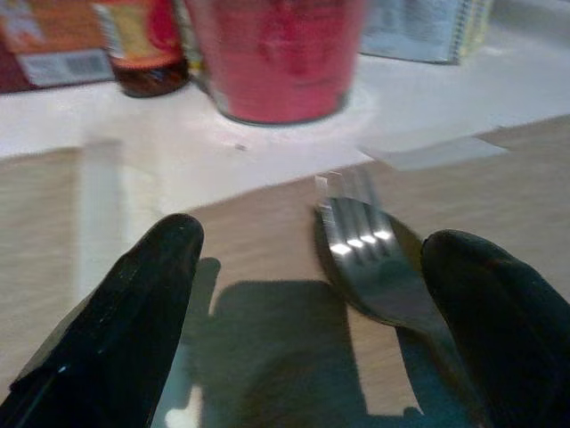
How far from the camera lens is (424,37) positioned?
0.979 ft

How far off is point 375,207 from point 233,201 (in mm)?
70

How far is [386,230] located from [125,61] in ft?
0.775

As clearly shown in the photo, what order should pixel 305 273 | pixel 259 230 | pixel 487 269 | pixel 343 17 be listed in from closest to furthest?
1. pixel 487 269
2. pixel 305 273
3. pixel 259 230
4. pixel 343 17

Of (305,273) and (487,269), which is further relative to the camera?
(305,273)

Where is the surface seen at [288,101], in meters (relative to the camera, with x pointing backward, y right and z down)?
(-0.226, 0.001, -0.071)

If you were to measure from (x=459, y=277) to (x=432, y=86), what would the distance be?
236mm

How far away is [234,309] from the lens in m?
0.135

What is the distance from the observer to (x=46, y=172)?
0.214 metres

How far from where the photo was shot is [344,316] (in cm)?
12.9

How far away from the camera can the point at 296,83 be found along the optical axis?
21.8 cm

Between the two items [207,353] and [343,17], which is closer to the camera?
[207,353]

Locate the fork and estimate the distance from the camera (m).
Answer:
(351, 224), 0.150 m

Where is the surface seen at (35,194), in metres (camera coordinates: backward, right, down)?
(-0.197, -0.138, -0.010)

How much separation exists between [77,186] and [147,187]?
0.040 meters

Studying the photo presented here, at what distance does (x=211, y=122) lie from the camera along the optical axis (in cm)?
25.4

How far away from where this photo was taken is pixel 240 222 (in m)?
0.170

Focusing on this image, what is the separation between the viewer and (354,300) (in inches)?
5.22

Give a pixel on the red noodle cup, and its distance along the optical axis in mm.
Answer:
[275,53], 202 mm
